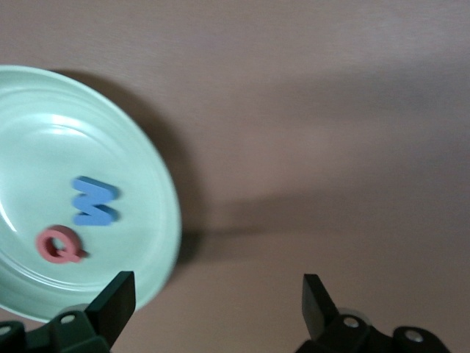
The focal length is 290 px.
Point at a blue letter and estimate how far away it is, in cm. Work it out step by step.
Position in the image: (94, 201)
Edges: (95, 179), (95, 225)
Apparent span = 225 - 179 = 46 px
Physical span ≈ 3.5 cm
Distance = focal length · physical span / apparent span = 290 · 3.5 / 46 = 22.1 cm
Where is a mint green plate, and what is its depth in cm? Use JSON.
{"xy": [44, 132], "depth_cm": 20.7}
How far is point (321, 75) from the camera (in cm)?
19.1
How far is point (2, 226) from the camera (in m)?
0.234
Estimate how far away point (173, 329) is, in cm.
26.4
